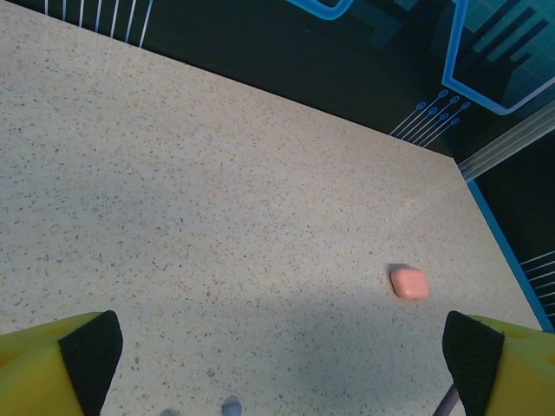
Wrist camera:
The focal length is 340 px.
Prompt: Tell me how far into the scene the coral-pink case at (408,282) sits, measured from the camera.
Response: The depth is 462 millimeters.

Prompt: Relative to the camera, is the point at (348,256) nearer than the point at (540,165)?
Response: yes

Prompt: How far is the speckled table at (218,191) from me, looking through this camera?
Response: About 407 millimeters.

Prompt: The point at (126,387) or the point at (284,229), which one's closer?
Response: That would be the point at (126,387).

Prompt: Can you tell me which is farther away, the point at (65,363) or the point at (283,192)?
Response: The point at (283,192) is the farther one.

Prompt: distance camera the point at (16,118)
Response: It's 328 millimeters away.

